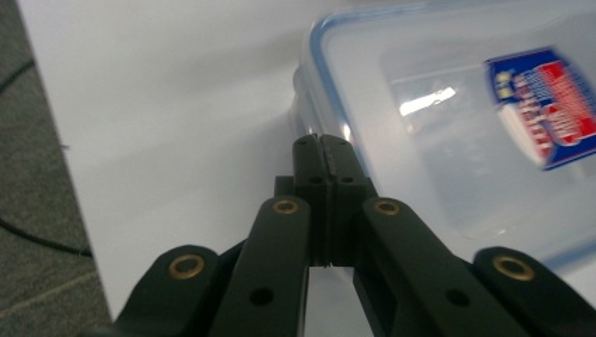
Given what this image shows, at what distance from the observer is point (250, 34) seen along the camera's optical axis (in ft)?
0.60

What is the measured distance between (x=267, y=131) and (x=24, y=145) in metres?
0.90

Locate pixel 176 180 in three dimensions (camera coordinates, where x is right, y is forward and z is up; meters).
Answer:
(-0.062, 0.154, -0.006)

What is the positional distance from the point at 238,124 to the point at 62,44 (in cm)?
10.3

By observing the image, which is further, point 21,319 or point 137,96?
point 21,319

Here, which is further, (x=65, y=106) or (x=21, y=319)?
(x=21, y=319)

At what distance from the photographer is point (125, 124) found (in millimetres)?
156

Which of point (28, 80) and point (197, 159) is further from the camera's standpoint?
point (28, 80)

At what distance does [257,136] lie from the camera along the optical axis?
0.17 m

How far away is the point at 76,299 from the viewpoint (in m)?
0.70

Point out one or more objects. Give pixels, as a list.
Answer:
- container (451,141)

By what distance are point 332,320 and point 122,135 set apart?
0.464 feet

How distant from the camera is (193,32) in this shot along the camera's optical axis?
0.579 ft

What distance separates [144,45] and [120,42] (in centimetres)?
1.3

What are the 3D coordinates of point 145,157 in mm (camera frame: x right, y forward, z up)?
(-77, 154, 5)

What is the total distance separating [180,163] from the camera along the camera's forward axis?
0.514ft

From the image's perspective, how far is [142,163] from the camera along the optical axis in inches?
6.02

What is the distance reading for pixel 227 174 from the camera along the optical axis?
16.0 centimetres
